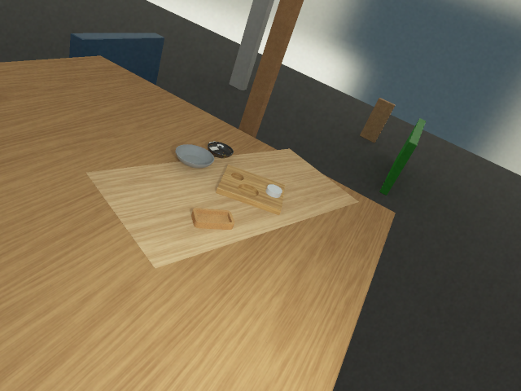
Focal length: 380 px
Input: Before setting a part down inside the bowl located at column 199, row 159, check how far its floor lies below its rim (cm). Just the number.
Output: 1.9
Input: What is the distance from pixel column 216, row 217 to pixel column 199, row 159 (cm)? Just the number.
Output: 22.2
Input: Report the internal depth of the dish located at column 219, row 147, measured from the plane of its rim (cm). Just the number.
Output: 1.3
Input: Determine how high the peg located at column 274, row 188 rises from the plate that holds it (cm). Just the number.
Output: 1.2
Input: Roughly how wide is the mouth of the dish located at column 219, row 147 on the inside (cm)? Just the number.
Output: 6.5
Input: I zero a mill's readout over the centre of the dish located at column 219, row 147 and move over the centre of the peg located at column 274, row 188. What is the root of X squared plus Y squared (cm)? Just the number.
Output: 20.1
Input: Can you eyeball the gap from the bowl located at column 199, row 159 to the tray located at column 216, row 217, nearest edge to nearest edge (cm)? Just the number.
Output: 14.9
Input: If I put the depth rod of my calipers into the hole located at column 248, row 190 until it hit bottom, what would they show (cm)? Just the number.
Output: 1.1
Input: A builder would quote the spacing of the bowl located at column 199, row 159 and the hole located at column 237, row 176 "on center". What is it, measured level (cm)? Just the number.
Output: 11.3
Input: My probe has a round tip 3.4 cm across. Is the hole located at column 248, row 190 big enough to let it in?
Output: Yes.
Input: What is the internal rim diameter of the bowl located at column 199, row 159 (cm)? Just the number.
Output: 8.9
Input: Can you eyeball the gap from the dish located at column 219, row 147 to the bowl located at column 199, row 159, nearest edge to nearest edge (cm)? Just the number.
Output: 2.2
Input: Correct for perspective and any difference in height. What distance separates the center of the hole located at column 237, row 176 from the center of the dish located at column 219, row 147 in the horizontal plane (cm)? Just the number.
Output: 12.5
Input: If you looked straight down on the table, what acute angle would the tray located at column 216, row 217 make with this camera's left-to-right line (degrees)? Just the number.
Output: 18
